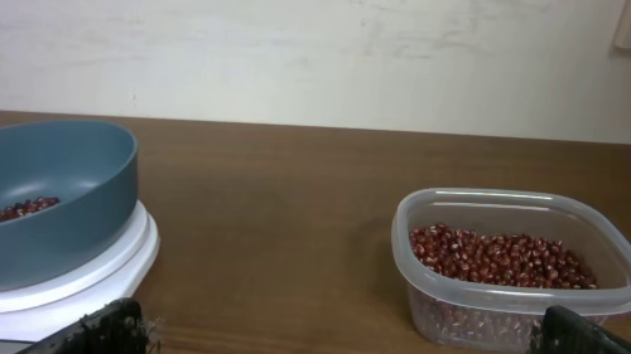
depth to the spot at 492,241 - 32.0 centimetres.
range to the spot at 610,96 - 54.8 centimetres.
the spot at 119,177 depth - 29.5 centimetres.
